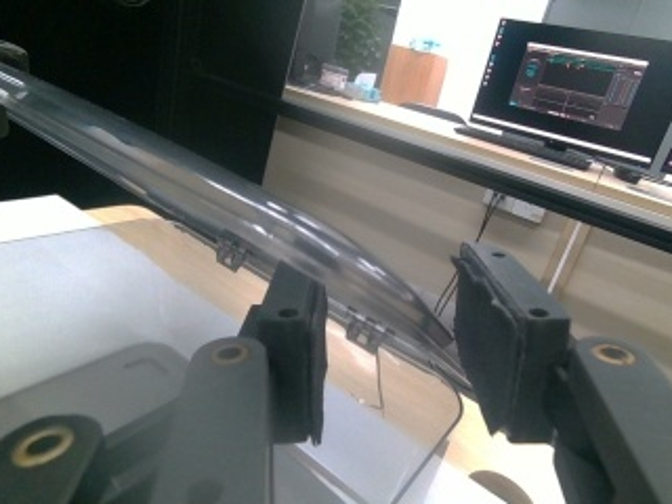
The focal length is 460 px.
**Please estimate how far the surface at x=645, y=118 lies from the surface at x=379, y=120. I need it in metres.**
Around 0.798m

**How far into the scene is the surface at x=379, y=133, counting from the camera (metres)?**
Around 1.076m

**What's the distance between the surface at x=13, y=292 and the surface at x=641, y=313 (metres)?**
Around 1.358m

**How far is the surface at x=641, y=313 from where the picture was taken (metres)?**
Around 1.174m

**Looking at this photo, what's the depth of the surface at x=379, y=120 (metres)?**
Around 1.390m

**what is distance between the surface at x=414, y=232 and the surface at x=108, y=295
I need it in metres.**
Around 1.238m

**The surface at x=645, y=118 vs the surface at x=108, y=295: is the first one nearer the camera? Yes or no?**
No

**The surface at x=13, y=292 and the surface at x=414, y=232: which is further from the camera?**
The surface at x=414, y=232

